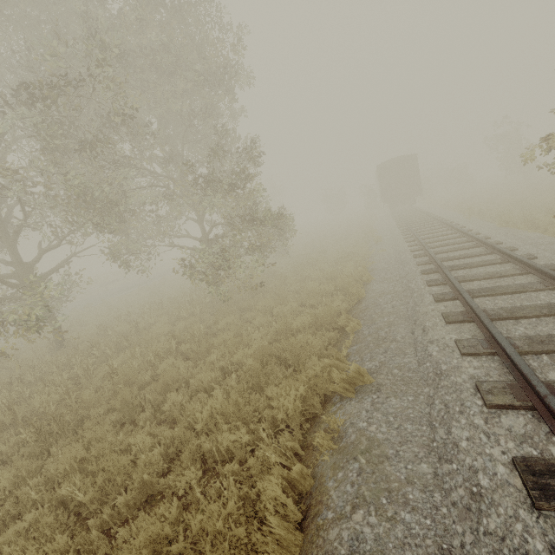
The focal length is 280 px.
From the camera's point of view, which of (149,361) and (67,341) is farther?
(67,341)

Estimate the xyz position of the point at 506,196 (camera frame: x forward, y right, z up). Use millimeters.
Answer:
(20703, 17048, 6049)

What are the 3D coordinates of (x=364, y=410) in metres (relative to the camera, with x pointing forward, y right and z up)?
(3.60, 1.13, -1.73)

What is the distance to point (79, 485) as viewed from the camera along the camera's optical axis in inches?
152

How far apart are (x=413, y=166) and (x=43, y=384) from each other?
28.6 metres

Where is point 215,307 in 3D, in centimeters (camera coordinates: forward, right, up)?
(1162, -260, -125)

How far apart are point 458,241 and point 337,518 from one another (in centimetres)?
1019

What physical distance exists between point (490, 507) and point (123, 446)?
484 centimetres

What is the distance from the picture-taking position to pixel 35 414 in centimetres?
636

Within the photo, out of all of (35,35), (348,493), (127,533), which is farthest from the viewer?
(35,35)

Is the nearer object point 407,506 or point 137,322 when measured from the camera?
point 407,506

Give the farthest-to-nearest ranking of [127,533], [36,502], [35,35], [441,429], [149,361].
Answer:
[35,35] → [149,361] → [36,502] → [127,533] → [441,429]

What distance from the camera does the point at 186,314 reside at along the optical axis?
1059cm

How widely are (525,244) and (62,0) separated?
17833mm

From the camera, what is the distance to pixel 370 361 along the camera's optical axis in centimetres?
462

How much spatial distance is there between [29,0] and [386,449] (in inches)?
613

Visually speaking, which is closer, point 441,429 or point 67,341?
point 441,429

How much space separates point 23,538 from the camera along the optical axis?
323 cm

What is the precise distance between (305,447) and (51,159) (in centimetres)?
986

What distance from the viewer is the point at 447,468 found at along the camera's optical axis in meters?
2.58

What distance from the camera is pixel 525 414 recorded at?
9.12ft

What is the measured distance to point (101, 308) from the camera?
1692 cm
